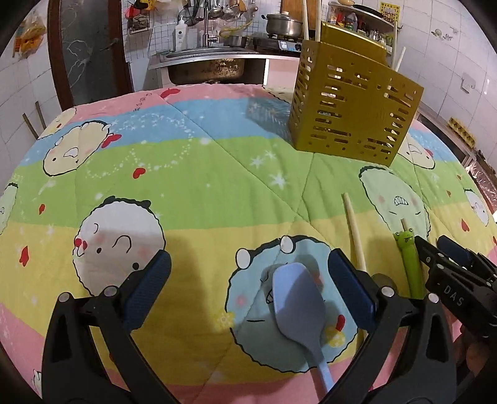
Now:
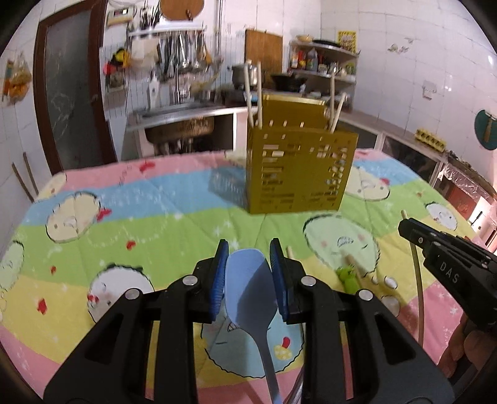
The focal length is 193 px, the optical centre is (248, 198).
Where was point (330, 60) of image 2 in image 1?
[369, 28]
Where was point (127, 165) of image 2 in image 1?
[147, 93]
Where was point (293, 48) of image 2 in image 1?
[332, 9]
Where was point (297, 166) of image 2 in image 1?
[361, 101]
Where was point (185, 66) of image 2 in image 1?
[216, 10]
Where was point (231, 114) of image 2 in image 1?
[264, 59]
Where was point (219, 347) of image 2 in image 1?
[251, 327]
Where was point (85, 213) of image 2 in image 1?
[90, 142]
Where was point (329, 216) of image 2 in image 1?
[382, 170]
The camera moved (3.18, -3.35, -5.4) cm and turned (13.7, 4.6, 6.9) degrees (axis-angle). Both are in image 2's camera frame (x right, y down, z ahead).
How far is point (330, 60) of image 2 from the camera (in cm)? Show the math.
Same point in image 1: (369, 28)
Lens distortion: too large to triangulate
Depth ≈ 153.5 cm
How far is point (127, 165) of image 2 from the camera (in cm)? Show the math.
Same point in image 1: (147, 93)
Lens distortion: too large to triangulate
Depth ≈ 39.2 cm
